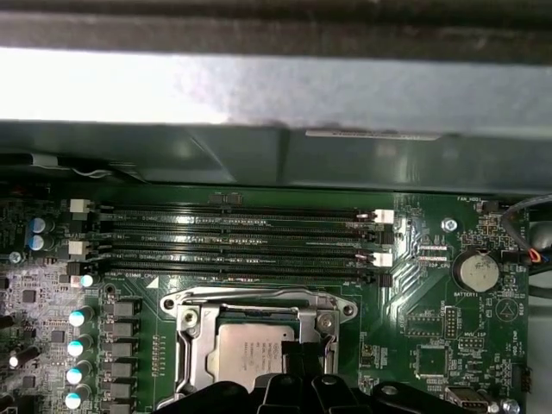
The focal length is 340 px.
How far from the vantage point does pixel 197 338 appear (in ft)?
0.566

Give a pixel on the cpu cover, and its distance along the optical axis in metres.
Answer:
(206,331), 0.172 metres

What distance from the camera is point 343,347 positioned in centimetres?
17.9

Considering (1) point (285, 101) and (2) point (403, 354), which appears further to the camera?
(2) point (403, 354)

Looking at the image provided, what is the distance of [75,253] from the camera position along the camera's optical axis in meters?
0.161

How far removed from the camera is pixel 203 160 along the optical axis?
0.127 meters

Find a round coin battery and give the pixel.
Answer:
(476,270)

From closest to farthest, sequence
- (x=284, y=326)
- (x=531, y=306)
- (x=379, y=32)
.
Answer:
(x=379, y=32) < (x=284, y=326) < (x=531, y=306)

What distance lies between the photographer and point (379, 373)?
178 millimetres

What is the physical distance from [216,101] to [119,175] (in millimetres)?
157

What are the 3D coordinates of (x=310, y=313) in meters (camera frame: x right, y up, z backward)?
(0.017, -0.052, -0.172)

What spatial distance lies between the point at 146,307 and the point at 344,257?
10.7 centimetres

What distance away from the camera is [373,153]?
98 mm

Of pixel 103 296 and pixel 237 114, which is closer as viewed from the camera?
pixel 237 114

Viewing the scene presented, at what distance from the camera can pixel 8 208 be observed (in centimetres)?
18.0

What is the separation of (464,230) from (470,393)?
0.083 meters

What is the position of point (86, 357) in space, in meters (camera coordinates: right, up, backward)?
(-0.100, -0.077, -0.178)

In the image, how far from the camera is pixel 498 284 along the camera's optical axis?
0.179 meters

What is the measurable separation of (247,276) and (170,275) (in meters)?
0.041
